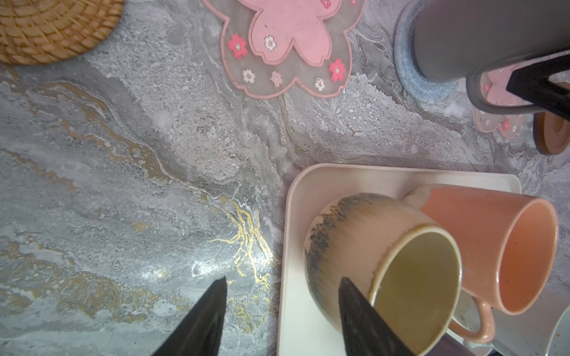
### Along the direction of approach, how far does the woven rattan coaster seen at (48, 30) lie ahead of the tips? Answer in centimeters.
7.9 cm

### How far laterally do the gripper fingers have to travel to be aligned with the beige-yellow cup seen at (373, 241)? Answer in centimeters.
right by 5.4 cm

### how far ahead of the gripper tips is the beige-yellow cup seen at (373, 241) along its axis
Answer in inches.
1.1 in

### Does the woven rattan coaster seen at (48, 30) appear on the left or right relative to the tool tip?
left

